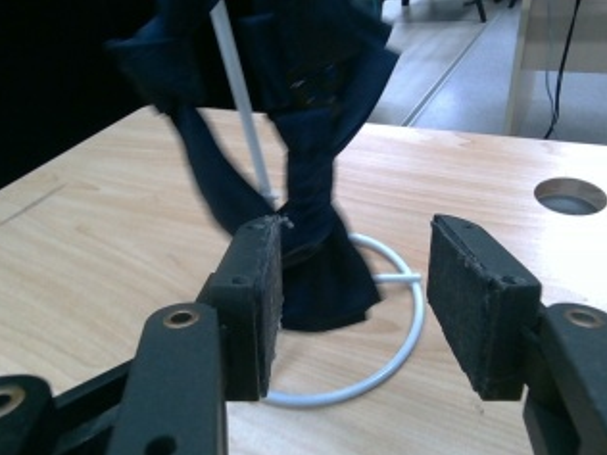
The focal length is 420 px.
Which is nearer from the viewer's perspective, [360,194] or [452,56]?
[360,194]

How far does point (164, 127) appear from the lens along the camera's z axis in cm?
53.8

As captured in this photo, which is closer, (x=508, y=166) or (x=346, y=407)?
(x=346, y=407)

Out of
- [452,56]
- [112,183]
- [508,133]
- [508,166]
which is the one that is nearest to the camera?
[508,166]

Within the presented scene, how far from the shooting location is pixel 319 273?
145 mm

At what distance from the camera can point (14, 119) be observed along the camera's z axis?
991 mm

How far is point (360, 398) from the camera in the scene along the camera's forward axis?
21.6cm

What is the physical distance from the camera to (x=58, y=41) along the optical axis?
1.043 metres

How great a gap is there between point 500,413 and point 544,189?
0.647 ft

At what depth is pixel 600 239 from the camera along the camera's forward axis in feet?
0.881

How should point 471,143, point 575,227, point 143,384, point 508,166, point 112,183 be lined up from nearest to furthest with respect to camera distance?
point 143,384 → point 575,227 → point 508,166 → point 471,143 → point 112,183

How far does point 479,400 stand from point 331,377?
0.250 feet

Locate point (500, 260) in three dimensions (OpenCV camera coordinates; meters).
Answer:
(0.037, 0.006, 0.077)

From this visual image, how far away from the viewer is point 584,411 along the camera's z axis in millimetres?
51

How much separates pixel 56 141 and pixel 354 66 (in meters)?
1.160

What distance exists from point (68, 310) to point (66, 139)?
952 mm

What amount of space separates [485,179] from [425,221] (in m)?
0.074

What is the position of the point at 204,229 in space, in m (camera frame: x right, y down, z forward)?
(-0.082, 0.002, 0.354)

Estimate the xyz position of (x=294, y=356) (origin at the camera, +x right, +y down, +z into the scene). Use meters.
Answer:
(-0.005, 0.075, 0.243)

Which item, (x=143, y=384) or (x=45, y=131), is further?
(x=45, y=131)

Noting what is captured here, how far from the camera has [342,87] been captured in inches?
5.04

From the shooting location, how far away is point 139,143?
515 millimetres

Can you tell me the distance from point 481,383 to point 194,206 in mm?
337
